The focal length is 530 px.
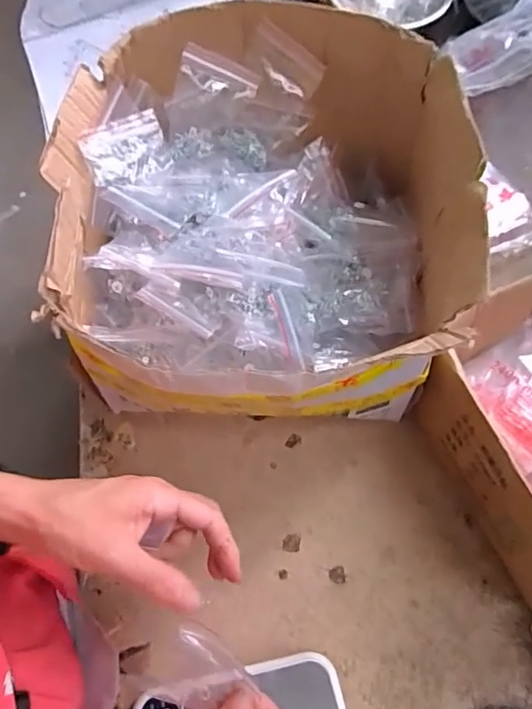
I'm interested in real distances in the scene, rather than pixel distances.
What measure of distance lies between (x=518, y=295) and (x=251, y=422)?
0.943ft

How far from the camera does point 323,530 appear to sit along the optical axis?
0.523m

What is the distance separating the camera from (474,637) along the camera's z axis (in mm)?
473

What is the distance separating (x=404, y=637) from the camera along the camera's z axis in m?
0.474

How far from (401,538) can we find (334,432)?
12.8 centimetres

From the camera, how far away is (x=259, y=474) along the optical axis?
0.554m

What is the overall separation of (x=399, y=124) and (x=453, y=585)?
0.432m

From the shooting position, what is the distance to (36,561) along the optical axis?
442 mm

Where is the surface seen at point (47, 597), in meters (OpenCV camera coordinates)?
(-0.202, 0.226, 0.449)

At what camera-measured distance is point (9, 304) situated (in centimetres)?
171.3

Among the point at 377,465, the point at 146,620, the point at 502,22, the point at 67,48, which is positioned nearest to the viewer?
the point at 146,620

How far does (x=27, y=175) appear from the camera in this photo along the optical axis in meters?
1.999

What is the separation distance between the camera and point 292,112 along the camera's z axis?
564 mm

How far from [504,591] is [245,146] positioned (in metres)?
0.500

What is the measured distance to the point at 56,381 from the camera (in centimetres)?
167.3

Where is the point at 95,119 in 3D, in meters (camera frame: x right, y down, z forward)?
(-0.145, -0.188, 0.482)

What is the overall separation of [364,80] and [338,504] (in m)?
0.390

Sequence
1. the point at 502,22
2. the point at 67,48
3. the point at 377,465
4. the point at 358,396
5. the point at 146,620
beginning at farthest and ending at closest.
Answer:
1. the point at 67,48
2. the point at 502,22
3. the point at 377,465
4. the point at 146,620
5. the point at 358,396

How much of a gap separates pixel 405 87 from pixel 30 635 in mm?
554

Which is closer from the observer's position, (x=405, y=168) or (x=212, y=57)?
(x=212, y=57)

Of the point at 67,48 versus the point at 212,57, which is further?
the point at 67,48

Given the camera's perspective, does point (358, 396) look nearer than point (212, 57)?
Yes

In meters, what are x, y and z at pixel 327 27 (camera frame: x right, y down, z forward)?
(0.050, -0.264, 0.506)
